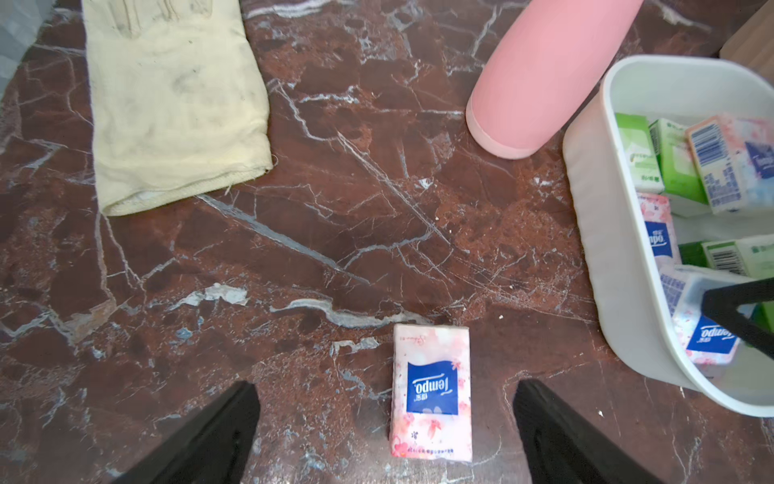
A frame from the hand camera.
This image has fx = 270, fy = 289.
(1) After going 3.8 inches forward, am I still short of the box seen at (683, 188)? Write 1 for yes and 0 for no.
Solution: 1
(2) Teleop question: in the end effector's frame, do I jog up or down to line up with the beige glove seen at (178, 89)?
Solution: up
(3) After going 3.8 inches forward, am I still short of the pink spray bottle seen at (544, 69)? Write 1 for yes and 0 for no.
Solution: 1
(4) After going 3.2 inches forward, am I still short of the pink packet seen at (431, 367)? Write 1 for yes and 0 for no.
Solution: 0
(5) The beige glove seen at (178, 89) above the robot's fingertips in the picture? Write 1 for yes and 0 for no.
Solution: 1
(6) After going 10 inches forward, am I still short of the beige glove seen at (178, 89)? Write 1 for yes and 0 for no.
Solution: 0
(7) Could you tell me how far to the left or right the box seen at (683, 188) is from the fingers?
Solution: right by 0.254 metres
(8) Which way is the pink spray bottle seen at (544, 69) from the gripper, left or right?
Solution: right
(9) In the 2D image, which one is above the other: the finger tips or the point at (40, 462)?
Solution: the finger tips
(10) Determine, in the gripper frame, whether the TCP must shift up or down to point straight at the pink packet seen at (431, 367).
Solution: down
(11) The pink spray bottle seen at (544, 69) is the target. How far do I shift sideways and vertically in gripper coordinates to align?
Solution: right by 0.107 metres / up by 0.101 metres
